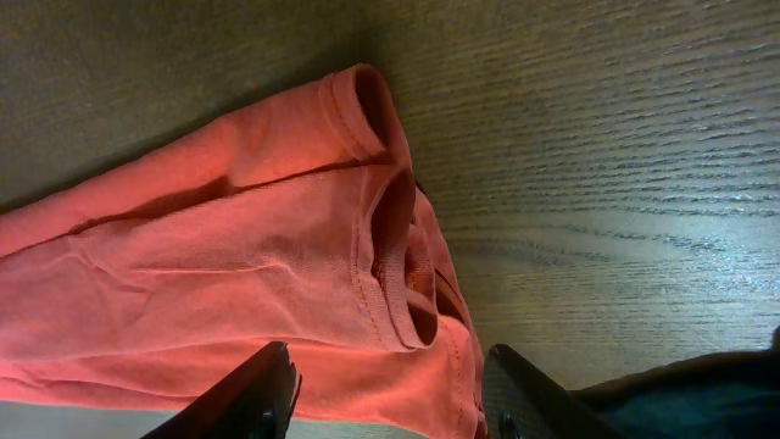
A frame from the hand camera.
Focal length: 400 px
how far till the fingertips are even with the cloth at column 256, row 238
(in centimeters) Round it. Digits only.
7
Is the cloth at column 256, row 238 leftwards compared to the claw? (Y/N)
Y
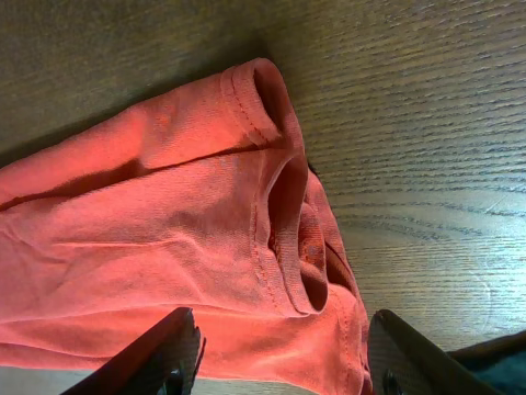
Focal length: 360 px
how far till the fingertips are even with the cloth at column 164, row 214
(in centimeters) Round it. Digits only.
7
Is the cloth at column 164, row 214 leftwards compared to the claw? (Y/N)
Y
